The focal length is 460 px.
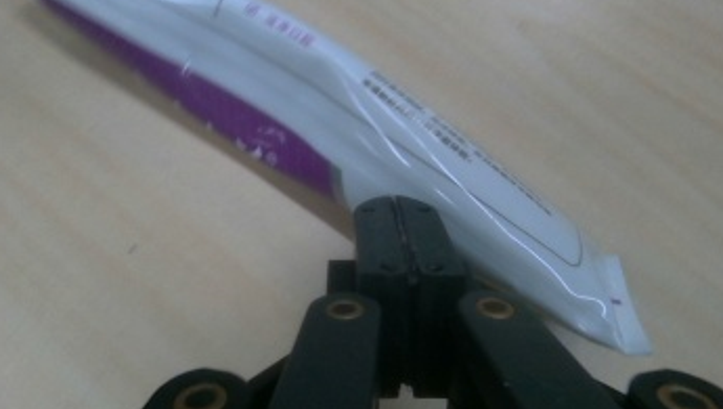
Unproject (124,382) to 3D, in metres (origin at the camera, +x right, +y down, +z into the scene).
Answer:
(-0.062, 0.046, 0.116)

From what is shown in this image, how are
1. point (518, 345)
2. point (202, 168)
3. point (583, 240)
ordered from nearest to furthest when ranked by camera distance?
point (518, 345), point (583, 240), point (202, 168)

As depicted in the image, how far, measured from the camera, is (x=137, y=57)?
13.2 centimetres

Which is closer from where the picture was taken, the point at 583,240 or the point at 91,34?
the point at 583,240

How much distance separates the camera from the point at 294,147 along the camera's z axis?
12.5cm

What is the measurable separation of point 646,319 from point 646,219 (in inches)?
1.14

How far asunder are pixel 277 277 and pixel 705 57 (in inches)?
6.07

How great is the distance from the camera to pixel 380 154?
98mm

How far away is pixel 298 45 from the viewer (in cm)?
11.0

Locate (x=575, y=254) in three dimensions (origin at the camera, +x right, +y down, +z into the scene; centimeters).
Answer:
(4.4, 1.0, 9.4)

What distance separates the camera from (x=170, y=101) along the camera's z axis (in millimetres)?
139

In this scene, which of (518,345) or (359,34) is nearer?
(518,345)

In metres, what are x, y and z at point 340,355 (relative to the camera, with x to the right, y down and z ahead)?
(-0.003, 0.019, 0.059)

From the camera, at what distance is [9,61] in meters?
0.14

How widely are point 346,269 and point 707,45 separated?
15.0 cm

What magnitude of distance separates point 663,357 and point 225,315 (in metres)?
0.12

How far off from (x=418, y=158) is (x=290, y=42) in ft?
0.16

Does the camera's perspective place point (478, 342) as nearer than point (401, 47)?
Yes

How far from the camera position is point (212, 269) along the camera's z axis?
12.5cm

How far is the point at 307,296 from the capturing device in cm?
12.4

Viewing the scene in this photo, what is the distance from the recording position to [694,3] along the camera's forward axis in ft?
0.52

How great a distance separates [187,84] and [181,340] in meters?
0.07

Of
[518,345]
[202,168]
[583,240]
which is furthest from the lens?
[202,168]
